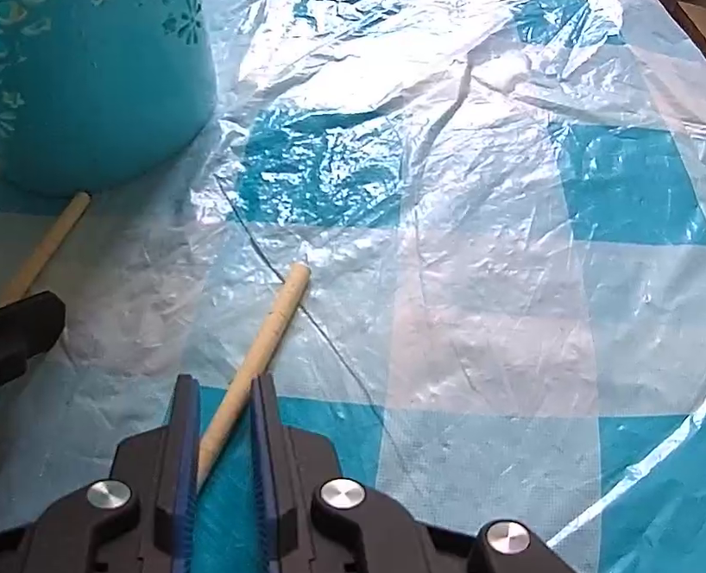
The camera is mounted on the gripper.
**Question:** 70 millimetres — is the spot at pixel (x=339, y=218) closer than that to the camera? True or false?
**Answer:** false

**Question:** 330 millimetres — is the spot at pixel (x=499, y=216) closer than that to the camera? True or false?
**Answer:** true

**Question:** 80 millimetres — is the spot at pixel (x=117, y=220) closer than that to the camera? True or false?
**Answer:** false

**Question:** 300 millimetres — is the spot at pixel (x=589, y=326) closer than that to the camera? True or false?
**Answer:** true

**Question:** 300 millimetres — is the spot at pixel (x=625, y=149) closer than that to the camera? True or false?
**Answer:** true

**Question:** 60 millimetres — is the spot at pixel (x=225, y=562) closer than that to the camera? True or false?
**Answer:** false

